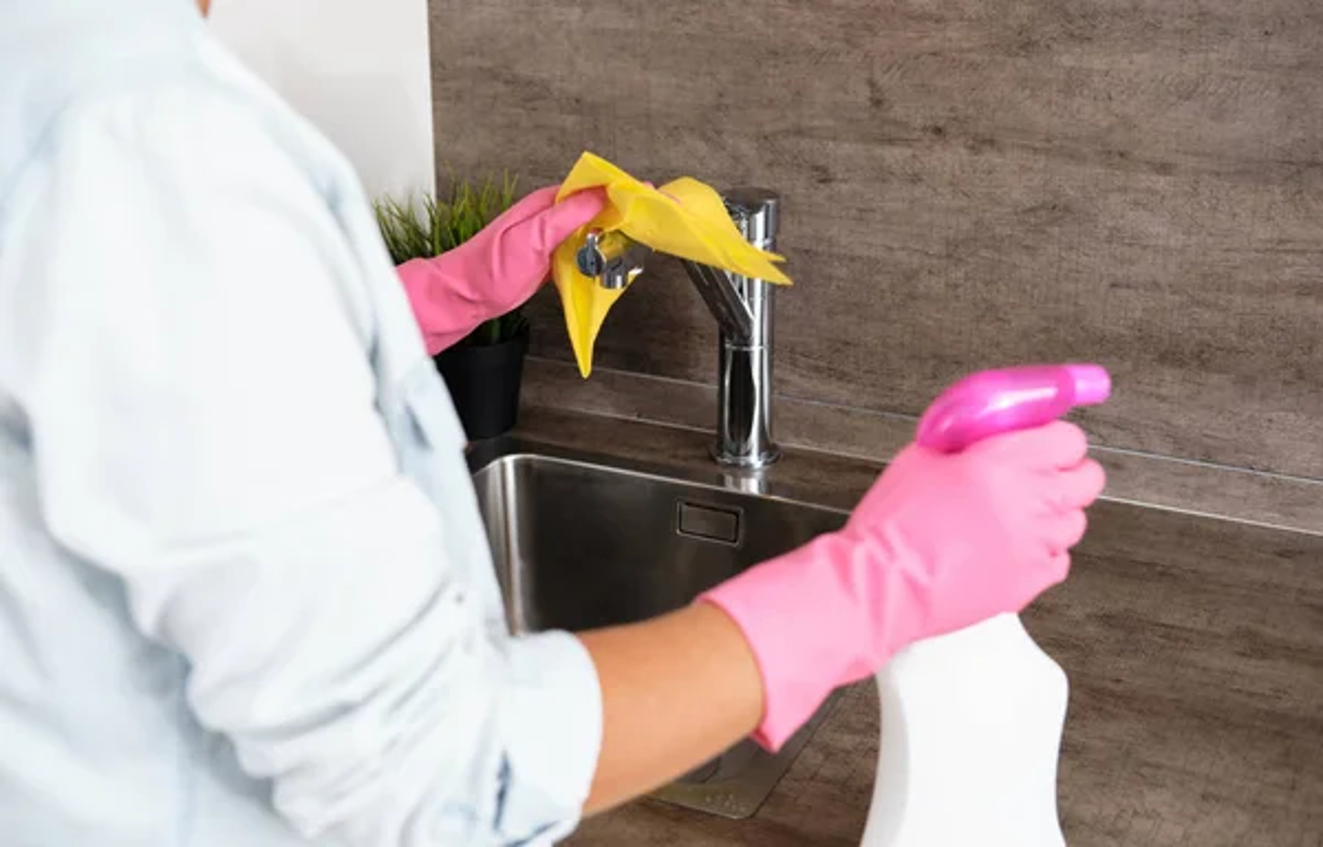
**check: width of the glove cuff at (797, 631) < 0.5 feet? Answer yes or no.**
Yes

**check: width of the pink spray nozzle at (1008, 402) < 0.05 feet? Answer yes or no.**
No

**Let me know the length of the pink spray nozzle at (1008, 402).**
Roughly 0.3 feet

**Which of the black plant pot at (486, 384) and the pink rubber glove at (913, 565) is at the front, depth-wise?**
The pink rubber glove

